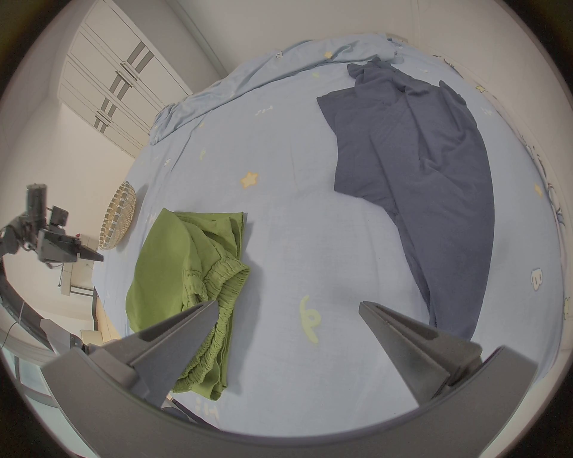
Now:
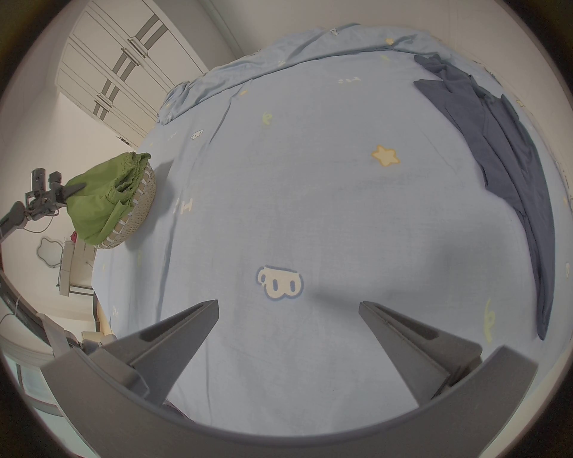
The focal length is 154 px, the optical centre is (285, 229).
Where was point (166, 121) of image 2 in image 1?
[153, 142]
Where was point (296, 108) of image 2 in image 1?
[219, 145]
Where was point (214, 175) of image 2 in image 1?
[167, 197]
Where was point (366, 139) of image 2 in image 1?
[242, 168]
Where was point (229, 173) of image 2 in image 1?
[174, 196]
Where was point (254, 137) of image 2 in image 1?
[191, 169]
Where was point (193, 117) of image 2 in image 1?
[169, 144]
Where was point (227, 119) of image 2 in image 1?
[184, 151]
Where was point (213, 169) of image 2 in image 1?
[168, 193]
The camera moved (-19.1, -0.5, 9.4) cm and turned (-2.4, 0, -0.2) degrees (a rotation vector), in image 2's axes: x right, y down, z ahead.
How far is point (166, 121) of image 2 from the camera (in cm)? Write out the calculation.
Match in image 1: (153, 142)
Lens distortion: too large to triangulate
Estimated depth: about 57.3 cm
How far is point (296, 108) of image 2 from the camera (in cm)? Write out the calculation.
Match in image 1: (219, 145)
Lens distortion: too large to triangulate
Estimated depth: about 24.4 cm
